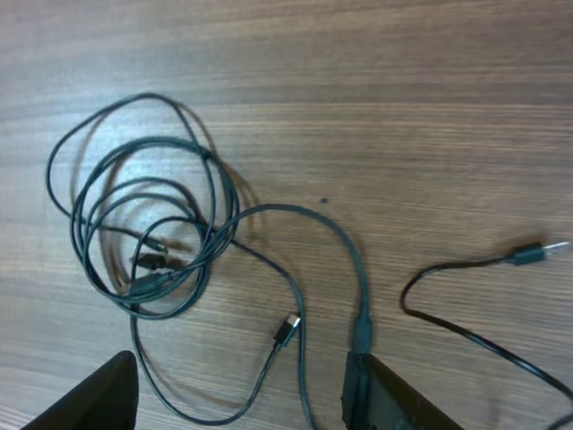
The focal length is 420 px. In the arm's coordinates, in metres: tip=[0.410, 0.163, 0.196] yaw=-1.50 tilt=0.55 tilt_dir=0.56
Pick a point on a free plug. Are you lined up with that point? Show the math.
Free plug: at (533, 252)
Where the gripper would land: (329, 284)
Offset right in the image ≈ 0.123 m
Offset up in the image ≈ 0.024 m
Image right, in the arm's axes = (cos(yaw), sin(yaw)) = (cos(-1.50), sin(-1.50)) = (0.071, -0.997)
Image up, in the arm's axes = (-sin(yaw), cos(yaw)) = (0.997, 0.071)
Move = offset right × image right + offset up × image up = 0.123 × (0.071, -0.997) + 0.024 × (0.997, 0.071) = (0.033, -0.121) m
Target = tip + move = (0.410, 0.163) + (0.033, -0.121) = (0.443, 0.042) m
Length of the move = √(0.033² + (-0.121)²) = 0.125 m
Lined up (within 0.02 m)? 0.125 ≥ 0.02, so no
